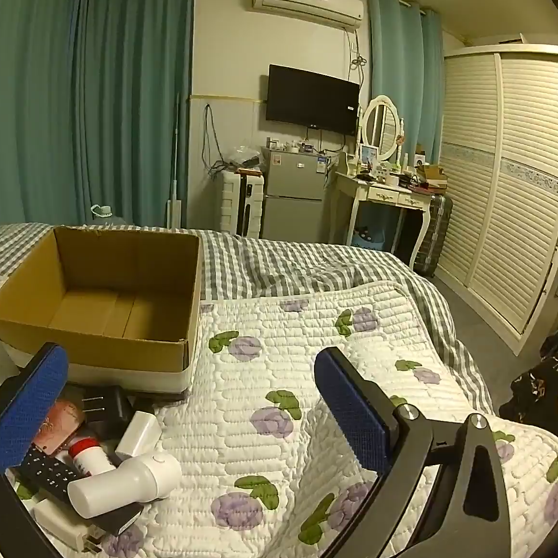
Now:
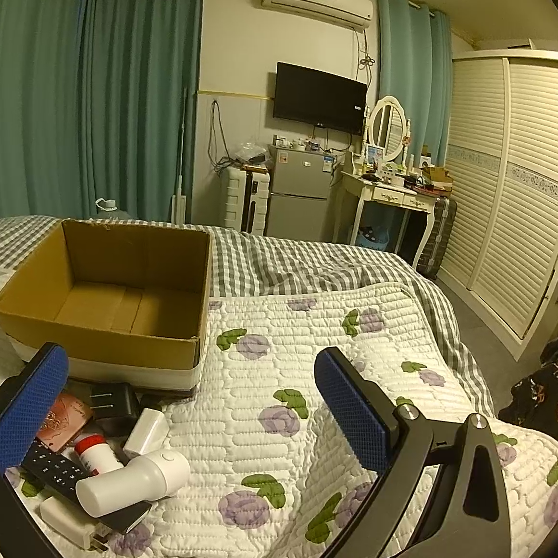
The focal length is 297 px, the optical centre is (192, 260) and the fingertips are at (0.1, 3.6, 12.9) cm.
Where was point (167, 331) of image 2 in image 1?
[159, 335]
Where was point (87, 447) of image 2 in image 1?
[80, 450]
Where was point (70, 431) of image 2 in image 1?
[64, 434]
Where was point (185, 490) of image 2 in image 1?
[177, 492]
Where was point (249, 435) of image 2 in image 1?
[241, 436]
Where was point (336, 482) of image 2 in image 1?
[328, 483]
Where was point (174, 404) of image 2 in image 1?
[166, 407]
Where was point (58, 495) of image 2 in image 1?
[52, 497]
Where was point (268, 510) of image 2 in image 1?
[261, 511]
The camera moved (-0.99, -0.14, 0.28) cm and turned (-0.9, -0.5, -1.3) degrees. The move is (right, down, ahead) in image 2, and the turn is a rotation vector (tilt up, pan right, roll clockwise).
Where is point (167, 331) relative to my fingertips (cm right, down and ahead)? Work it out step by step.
Match in image 1: (159, 335)
Lens distortion: small
Corrected for the turn = (159, 335) rotated by (0.9, 0.5, 1.3) degrees = (160, 329)
Disparity in x = 160 - 167 = -7 px, too small to triangulate
Depth: about 38.6 cm
Right of the camera: about -3.4 cm
Down from the camera: about 9.5 cm
From the fingertips = (right, down, depth) - fingertips = (-3.4, 9.5, 38.6) - (0.1, 3.6, 12.9) = (-3.5, 5.9, 25.7) cm
Between the fingers? no
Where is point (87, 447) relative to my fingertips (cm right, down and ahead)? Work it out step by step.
Match in image 1: (80, 450)
Lens distortion: too large to triangulate
Depth: about 23.1 cm
Right of the camera: about -10.2 cm
Down from the camera: about 18.0 cm
From the fingertips = (right, down, depth) - fingertips = (-10.2, 18.0, 23.1) - (0.1, 3.6, 12.9) = (-10.3, 14.4, 10.2) cm
Between the fingers? no
